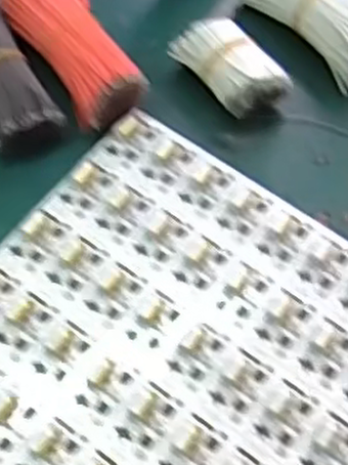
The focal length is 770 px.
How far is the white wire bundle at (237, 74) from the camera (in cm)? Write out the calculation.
Opposite edges: (189, 26), (272, 105)
Real size ≈ 5.8 cm
Size in the image = sqrt((272 - 189)^2 + (105 - 26)^2) = 115 px
Distance = focal length * real size / size in the image = 770 * 5.8 / 115 = 38.8 cm
